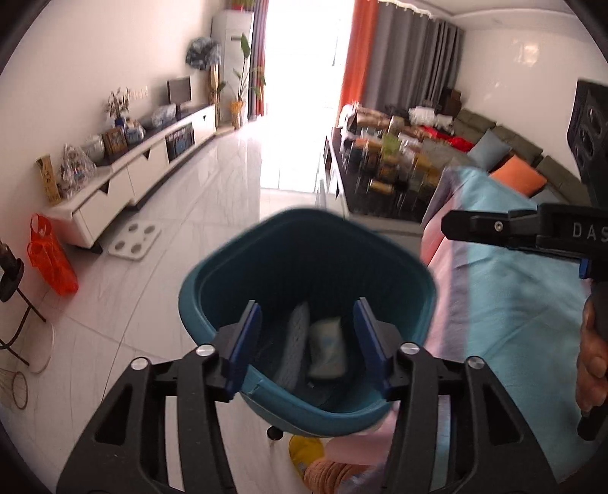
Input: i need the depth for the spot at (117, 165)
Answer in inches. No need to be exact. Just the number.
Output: 36
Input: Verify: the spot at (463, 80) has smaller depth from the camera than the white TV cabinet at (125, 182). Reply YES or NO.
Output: NO
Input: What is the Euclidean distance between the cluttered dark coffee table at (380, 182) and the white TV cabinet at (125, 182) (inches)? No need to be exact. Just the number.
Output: 53
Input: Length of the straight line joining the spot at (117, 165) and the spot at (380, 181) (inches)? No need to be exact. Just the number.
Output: 54
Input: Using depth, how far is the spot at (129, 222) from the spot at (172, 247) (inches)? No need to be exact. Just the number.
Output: 18
